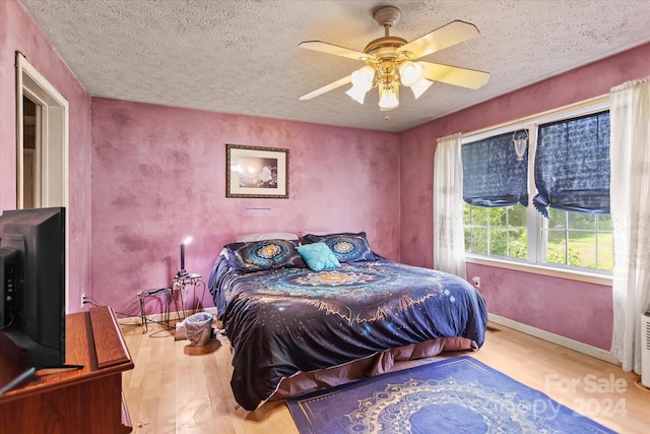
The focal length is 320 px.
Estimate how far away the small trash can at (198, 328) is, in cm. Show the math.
Edge pixels: (198, 312), (198, 346)
Physical size ≈ 29.2 cm
Size in pixels = 346 - 312 = 34 px
Depth = focal length × physical size / size in pixels = 320 × 29.2 / 34 = 274.8 cm
